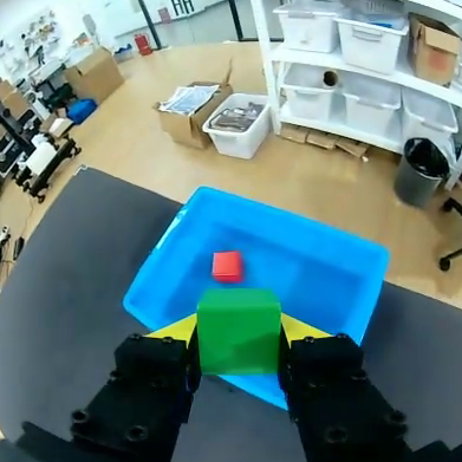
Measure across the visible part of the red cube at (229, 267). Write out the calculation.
Physical size ≈ 3.6 cm
Edges: (212, 267), (243, 267)
Apparent size = 243 - 212 = 31 px
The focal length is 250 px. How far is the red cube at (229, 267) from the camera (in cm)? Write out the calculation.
Distance from the camera = focal length × physical size / apparent size = 250 × 3.6 / 31 = 29.0 cm
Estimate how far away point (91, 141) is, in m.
1.85
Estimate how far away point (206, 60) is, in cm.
224.4
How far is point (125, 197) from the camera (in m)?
0.41
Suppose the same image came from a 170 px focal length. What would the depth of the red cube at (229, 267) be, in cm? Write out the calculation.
Distance from the camera = focal length × physical size / apparent size = 170 × 3.6 / 31 = 19.7 cm
